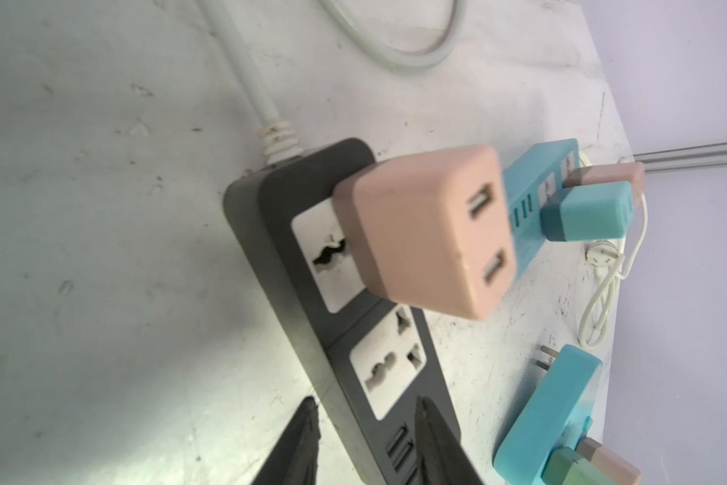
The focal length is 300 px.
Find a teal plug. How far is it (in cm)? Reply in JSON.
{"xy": [588, 212], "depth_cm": 19.5}
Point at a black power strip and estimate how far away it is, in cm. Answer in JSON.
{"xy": [267, 197], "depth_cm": 8.6}
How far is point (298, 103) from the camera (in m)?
0.123
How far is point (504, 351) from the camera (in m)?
0.259
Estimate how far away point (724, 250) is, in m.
0.543
